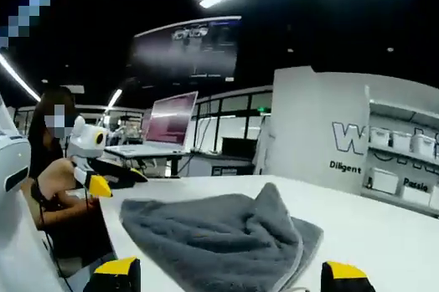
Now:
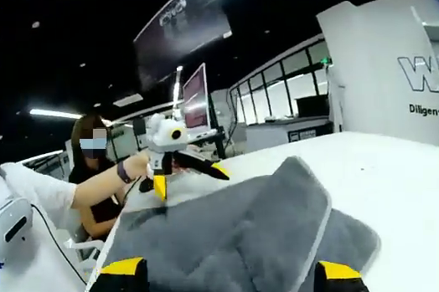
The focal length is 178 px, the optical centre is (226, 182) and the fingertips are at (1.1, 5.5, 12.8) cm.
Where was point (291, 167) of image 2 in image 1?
[271, 190]
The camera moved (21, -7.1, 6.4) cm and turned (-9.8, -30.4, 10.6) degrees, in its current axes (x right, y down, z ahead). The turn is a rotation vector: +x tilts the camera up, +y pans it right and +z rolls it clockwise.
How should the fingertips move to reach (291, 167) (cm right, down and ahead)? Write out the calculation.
Same point in image 1: (271, 190)
Lens distortion: small
Corrected for the turn = (271, 190) rotated by (9.8, 30.4, -10.6) degrees = (400, 133)
Parallax in x = 400 - 291 = 109 px
Pixels from centre = 400 - 226 = 174 px
Depth = (focal length * move right - pixels from centre * move ahead) / parallax = (178 * 21 - 174 * 6.4) / 109 = (3738 - 1113.6) / 109 = 2624.4 / 109 = 24.1 cm
Right of the camera ~ 9.4 cm
Down from the camera ~ -2.1 cm
From the fingertips = (right, down, depth) - fingertips = (9.4, -2.1, 24.1) - (1.1, 5.5, 12.8) = (8.3, -7.6, 11.3) cm
Between the fingers? no
